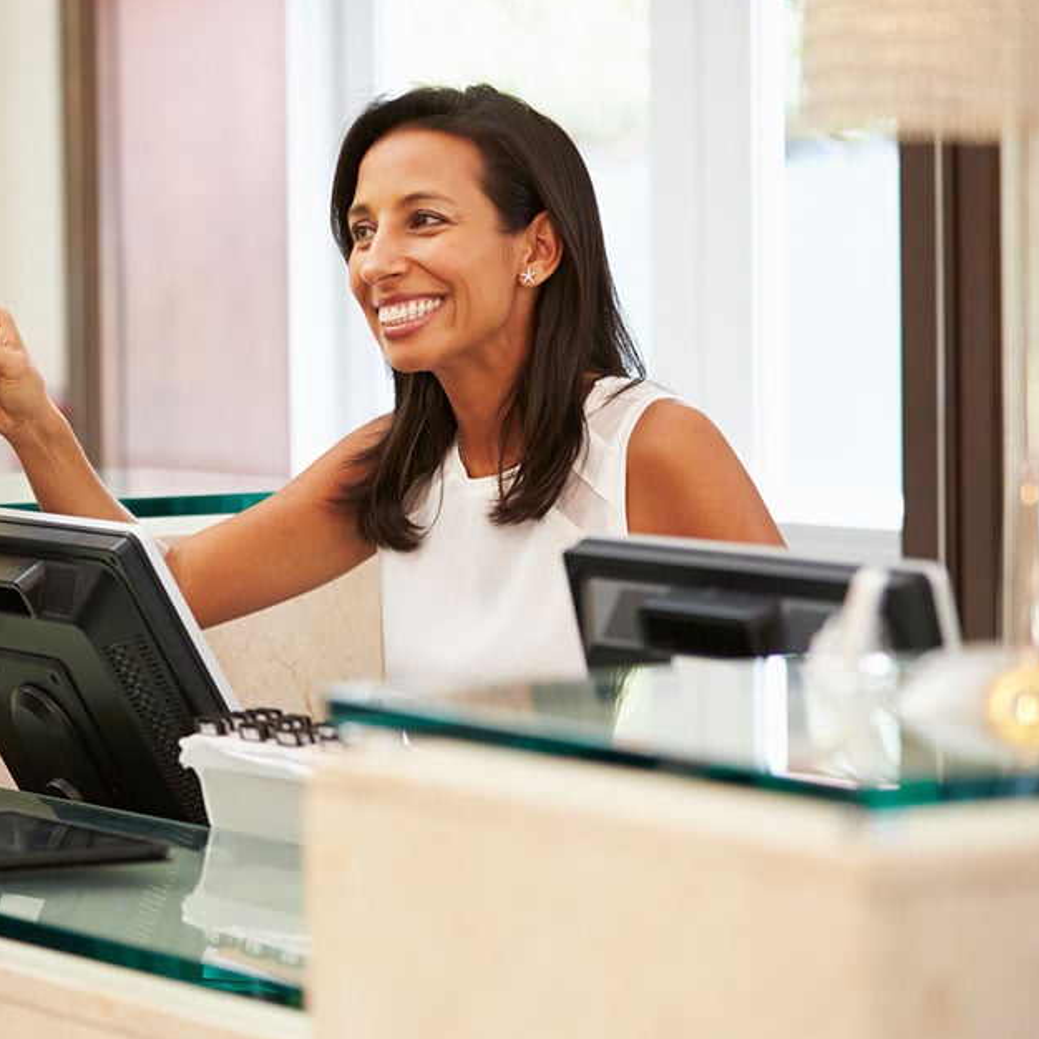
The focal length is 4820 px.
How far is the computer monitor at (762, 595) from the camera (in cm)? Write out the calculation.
Edge pixels: (573, 605), (949, 587)
True size ≈ 22.5 cm
Size in pixels = √((949 - 573)² + (605 - 587)²) = 376 px
Depth = focal length · true size / size in pixels = 4820 · 22.5 / 376 = 288.4 cm
